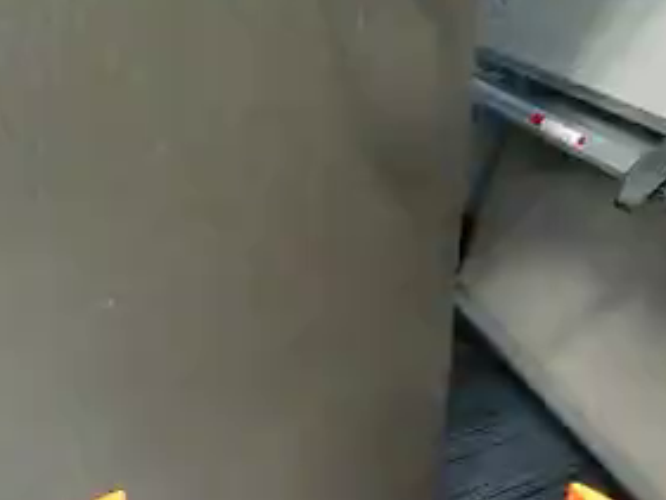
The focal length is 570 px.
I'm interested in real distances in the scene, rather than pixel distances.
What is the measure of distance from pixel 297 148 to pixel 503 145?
4.160 feet

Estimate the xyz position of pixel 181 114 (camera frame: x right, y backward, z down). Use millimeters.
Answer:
(-63, -253, -54)

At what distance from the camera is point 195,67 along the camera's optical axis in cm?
25.4

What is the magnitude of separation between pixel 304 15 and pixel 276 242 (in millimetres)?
111

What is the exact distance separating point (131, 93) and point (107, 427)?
0.142 m

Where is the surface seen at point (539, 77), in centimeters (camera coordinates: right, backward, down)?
(35.7, -106.0, -29.0)

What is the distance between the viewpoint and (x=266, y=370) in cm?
34.2

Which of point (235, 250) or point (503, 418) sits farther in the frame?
point (503, 418)

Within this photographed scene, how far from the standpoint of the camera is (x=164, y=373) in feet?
0.896

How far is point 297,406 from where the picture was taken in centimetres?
38.1

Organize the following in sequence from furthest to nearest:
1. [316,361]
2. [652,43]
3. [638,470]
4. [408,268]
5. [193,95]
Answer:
[638,470] → [652,43] → [408,268] → [316,361] → [193,95]

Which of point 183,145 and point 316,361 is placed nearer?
point 183,145

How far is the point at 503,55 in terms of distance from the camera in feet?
3.783

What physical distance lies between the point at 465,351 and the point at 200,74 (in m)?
1.374

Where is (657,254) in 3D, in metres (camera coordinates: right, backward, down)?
(0.588, -1.035, 0.012)

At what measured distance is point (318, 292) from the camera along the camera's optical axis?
0.372m

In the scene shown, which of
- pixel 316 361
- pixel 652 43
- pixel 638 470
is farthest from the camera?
pixel 638 470

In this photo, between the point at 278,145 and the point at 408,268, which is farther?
the point at 408,268

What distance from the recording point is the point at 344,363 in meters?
0.424

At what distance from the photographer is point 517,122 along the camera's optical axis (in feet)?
3.448

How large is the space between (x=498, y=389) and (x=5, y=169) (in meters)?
1.359

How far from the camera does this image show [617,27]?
90.2 cm

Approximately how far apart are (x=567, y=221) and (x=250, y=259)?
1104mm
